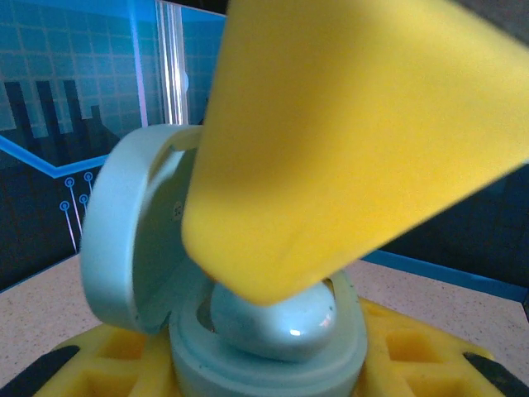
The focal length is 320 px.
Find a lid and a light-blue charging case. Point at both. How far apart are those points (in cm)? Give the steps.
Lid: pixel (151, 264), depth ≈ 5.9 cm
Light-blue charging case: pixel (142, 283), depth ≈ 5.7 cm
Gap in the image plane ≈ 0.3 cm
Depth gap = 5.9 - 5.7 = 0.2 cm
Straight-line distance = √(gap in the image plane² + depth gap²) = √(0.3² + 0.2²) = 0.4 cm
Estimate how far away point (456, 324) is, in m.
0.437
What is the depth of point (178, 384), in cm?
5.5
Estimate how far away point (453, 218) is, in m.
0.549
